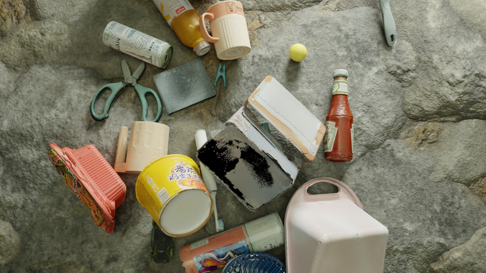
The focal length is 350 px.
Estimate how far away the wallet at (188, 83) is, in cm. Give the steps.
Edge pixels: (159, 96), (208, 75)
Physical span across the line of sight: about 12.0 cm
Span in pixels = sqrt((208 - 159)^2 + (96 - 75)^2) = 53 px
Distance from the camera = focal length * physical span / span in pixels = 350 * 12.0 / 53 = 79.2 cm
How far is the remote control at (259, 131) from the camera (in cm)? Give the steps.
Edge pixels: (209, 135), (275, 145)
Physical span across the line of sight: about 14.8 cm
Span in pixels = sqrt((275 - 209)^2 + (145 - 135)^2) = 67 px
Distance from the camera = focal length * physical span / span in pixels = 350 * 14.8 / 67 = 77.3 cm
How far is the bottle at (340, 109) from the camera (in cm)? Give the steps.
Edge pixels: (341, 68), (338, 162)
Physical span across the line of sight: about 20.7 cm
Span in pixels = sqrt((341 - 338)^2 + (162 - 68)^2) = 94 px
Distance from the camera = focal length * physical span / span in pixels = 350 * 20.7 / 94 = 77.1 cm
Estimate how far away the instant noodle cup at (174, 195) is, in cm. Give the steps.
Edge pixels: (155, 160), (192, 233)
Physical span across the line of sight: about 16.0 cm
Span in pixels = sqrt((192 - 155)^2 + (233 - 160)^2) = 82 px
Distance from the camera = focal length * physical span / span in pixels = 350 * 16.0 / 82 = 68.3 cm
